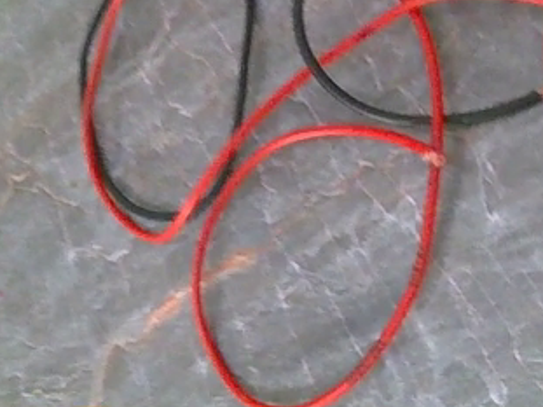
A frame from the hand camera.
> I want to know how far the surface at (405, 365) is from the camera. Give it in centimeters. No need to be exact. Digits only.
19
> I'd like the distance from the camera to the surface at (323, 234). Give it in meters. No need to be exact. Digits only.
0.21
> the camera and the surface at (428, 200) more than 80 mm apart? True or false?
True
